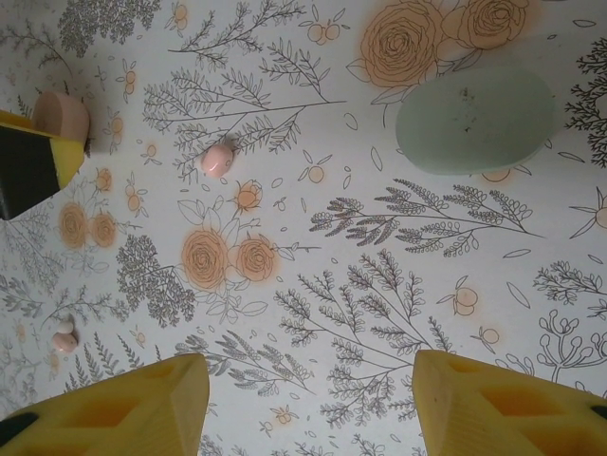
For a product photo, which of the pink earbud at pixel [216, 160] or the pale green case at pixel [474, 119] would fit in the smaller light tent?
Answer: The pink earbud
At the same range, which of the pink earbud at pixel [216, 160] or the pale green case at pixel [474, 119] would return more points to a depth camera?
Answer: The pale green case
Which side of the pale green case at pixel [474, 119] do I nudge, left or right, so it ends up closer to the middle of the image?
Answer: Right
